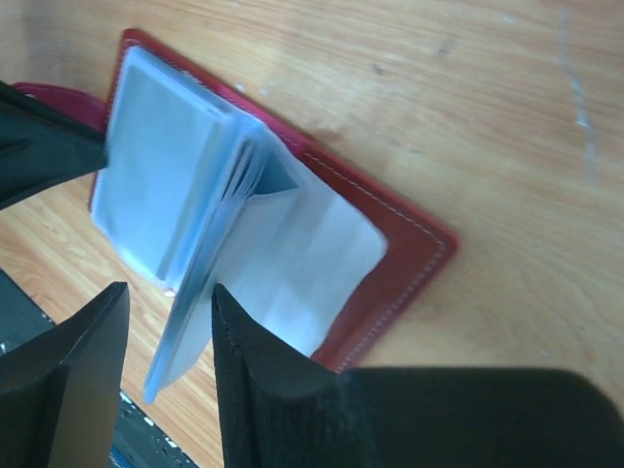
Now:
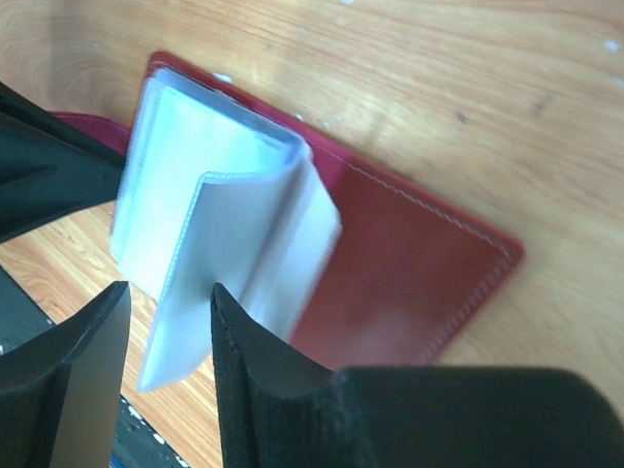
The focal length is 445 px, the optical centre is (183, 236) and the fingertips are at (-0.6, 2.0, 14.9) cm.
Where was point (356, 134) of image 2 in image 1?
[290, 98]
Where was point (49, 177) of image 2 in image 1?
[23, 151]
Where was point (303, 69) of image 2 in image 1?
[238, 41]
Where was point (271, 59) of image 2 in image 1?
[210, 35]
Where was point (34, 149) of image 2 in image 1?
[6, 123]
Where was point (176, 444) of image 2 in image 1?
[165, 426]
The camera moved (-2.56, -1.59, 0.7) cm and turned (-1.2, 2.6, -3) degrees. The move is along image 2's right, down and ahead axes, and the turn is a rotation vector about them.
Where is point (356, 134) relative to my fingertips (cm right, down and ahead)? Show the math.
Match in image 1: (290, 98)
Lens distortion: small
Corrected for the turn = (290, 98) rotated by (1.2, -2.6, 3) degrees = (277, 94)
Disparity in x = 277 - 356 = -79 px
Pixels from centre = 277 - 183 = 94 px
Depth = (focal length * move right - pixels from centre * move ahead) / disparity = (445 * (-2.56) - 94 * 0.7) / (-79) = (-1139.2 - 65.8) / (-79) = -1205 / (-79) = 15.3 cm
Right of the camera = (x - centre x) * depth / focal length = (356 - 183) * 15.3 / 445 = 5.9 cm
Down from the camera = (y - centre y) * depth / focal length = (134 - 236) * 15.3 / 445 = -3.5 cm
Offset = (right, down, depth) - fingertips = (5.9, -3.5, 15.3) - (-0.6, 2.0, 14.9) = (6.5, -5.5, 0.4) cm
Would closing now pinch that exact spot? no
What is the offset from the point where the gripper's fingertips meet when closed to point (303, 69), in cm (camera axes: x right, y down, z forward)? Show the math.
Match in image 1: (238, 41)
Lens distortion: small
Corrected for the turn = (238, 41) rotated by (1.2, -2.6, 3) degrees = (228, 33)
Disparity in x = 228 - 303 = -75 px
Pixels from centre = 228 - 183 = 45 px
Depth = (focal length * move right - pixels from centre * move ahead) / disparity = (445 * (-2.56) - 45 * 0.7) / (-75) = (-1139.2 - 31.5) / (-75) = -1170.7 / (-75) = 15.6 cm
Right of the camera = (x - centre x) * depth / focal length = (303 - 183) * 15.6 / 445 = 4.2 cm
Down from the camera = (y - centre y) * depth / focal length = (69 - 236) * 15.6 / 445 = -5.9 cm
Offset = (right, down, depth) - fingertips = (4.2, -5.9, 15.6) - (-0.6, 2.0, 14.9) = (4.8, -7.9, 0.7) cm
Would closing now pinch that exact spot? no
